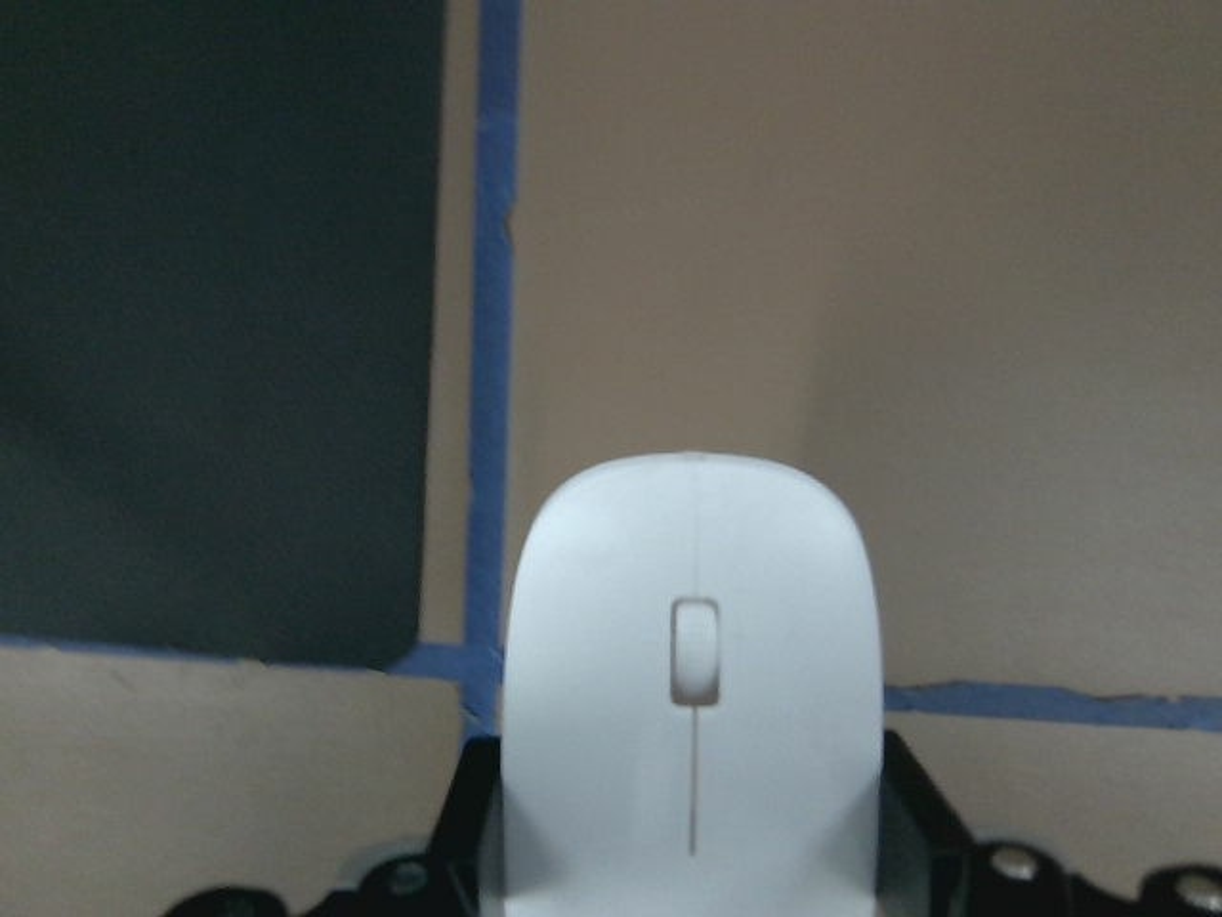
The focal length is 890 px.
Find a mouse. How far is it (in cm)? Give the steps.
Location: (694, 696)
Edges: (505, 684), (881, 684)
Size in pixels = 881 - 505 = 376 px
Actual size ≈ 6.0 cm
Depth = focal length * actual size / size in pixels = 890 * 6.0 / 376 = 14.2 cm
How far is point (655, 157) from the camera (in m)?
0.215
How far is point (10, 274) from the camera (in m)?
0.217
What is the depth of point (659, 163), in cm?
21.5
